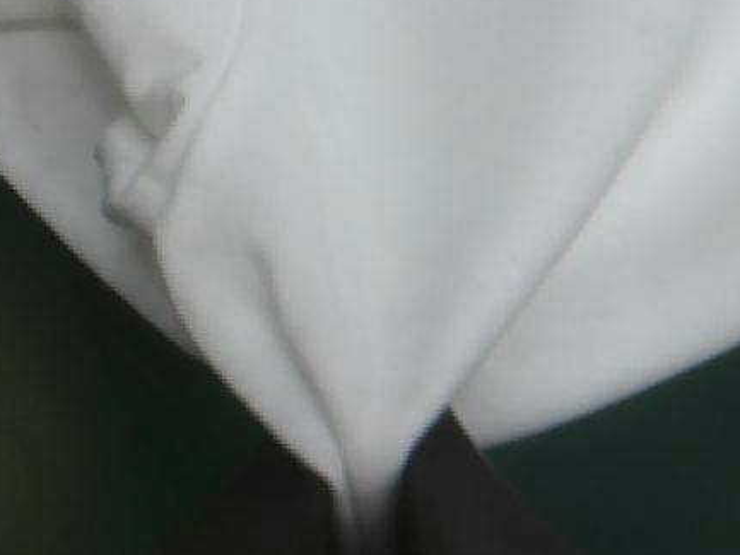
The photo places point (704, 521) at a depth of 27.1cm.
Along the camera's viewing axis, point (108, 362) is 24.8cm out.
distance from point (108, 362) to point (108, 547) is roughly 5.3cm
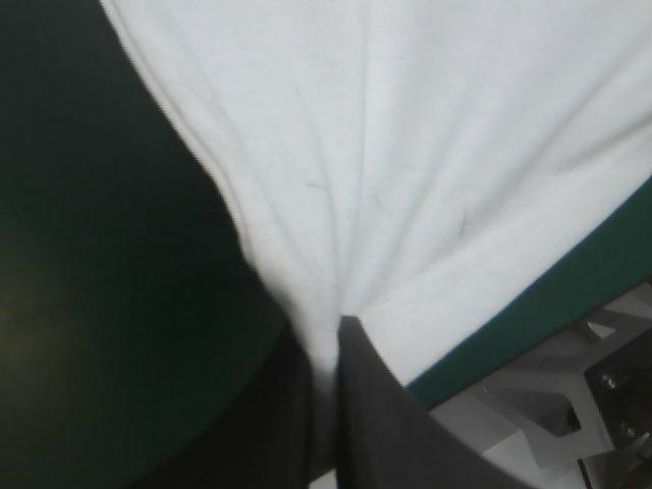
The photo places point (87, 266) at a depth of 20.3cm.
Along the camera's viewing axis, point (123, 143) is 20.2cm out.
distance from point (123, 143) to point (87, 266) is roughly 5.1cm
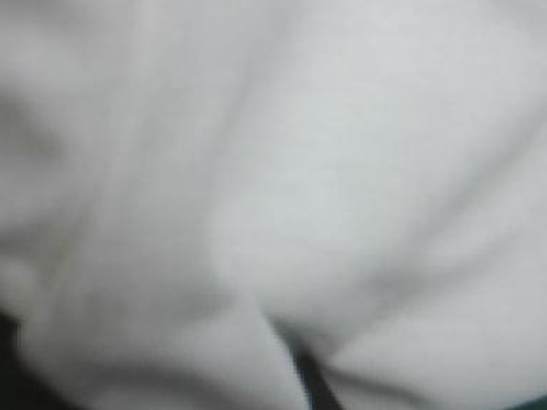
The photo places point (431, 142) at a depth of 10.2cm.
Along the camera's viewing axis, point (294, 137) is 9.8cm out.
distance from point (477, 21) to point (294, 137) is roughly 3.2cm
